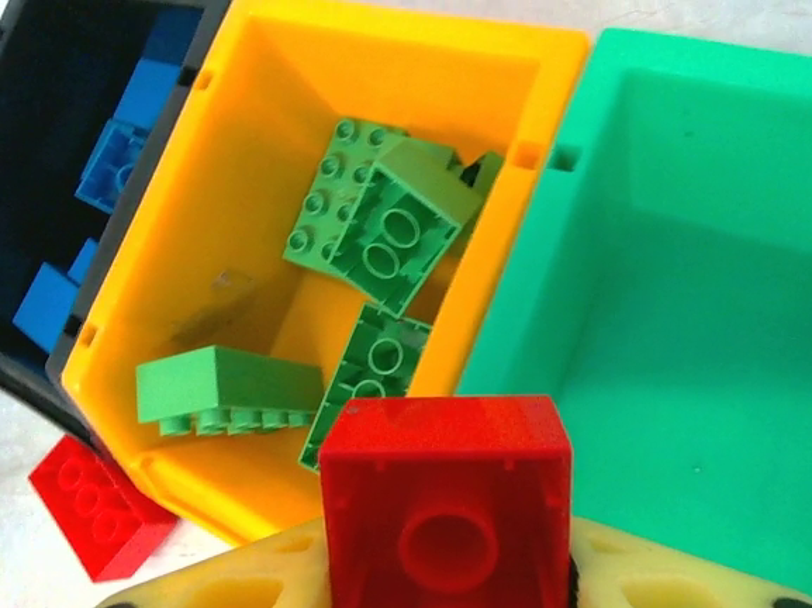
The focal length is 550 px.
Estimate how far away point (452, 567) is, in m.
0.070
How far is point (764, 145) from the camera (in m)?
0.135
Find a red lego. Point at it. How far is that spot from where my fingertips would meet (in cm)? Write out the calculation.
Where the fingertips would meet: pixel (452, 545), depth ≈ 9.3 cm
Red lego: pixel (445, 490), depth ≈ 6.8 cm
Forward = object depth - fingertip depth = 6.8 - 9.3 = -2.5 cm
Right of the fingertips ≈ -0.1 cm
Down from the fingertips ≈ -1.6 cm
Straight-line distance = √(forward² + right² + down²) = √((-2.5)² + (-0.1)² + (-1.6)²) = 3.0 cm
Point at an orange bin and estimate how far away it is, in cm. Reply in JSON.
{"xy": [199, 277], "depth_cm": 19.2}
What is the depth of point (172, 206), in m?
0.175
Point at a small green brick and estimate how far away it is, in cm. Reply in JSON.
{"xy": [386, 345], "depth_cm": 20.0}
